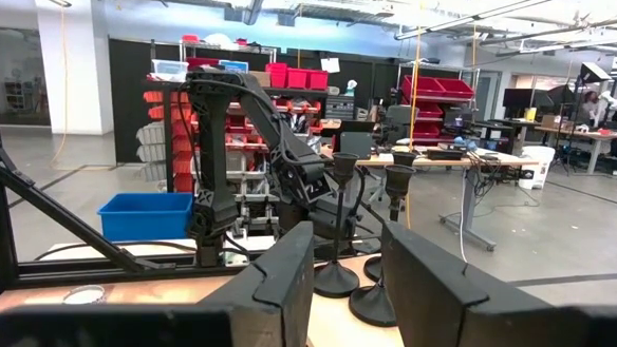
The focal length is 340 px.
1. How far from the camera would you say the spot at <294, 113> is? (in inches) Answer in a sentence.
Seen from the camera, the spot at <294, 113> lies at a depth of 93 in.
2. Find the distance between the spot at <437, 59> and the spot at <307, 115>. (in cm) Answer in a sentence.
The segment joining the spot at <437, 59> and the spot at <307, 115> has a length of 441 cm.
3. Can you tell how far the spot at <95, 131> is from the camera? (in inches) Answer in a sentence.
Measured from the camera, the spot at <95, 131> is 208 in away.
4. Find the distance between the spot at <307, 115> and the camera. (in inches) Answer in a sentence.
The spot at <307, 115> sits 93 in from the camera.
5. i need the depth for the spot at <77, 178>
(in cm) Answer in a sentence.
Seen from the camera, the spot at <77, 178> lies at a depth of 398 cm.
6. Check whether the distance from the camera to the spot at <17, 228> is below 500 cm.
yes
